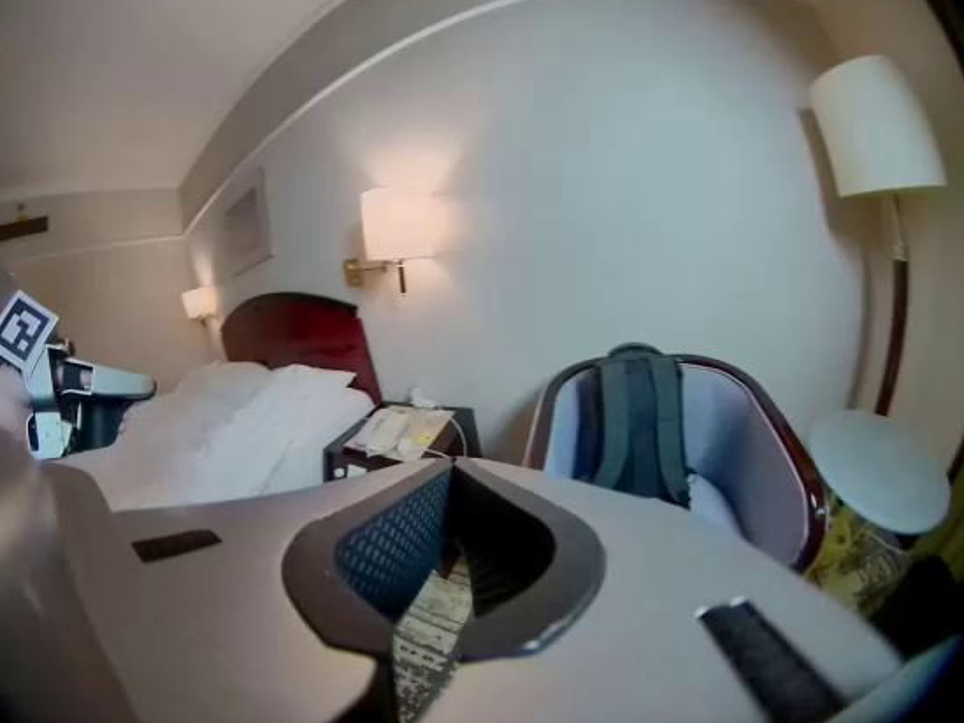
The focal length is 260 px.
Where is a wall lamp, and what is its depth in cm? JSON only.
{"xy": [397, 221], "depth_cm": 83.7}
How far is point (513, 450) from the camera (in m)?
1.138
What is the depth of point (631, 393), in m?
0.620
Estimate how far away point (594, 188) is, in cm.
74.7
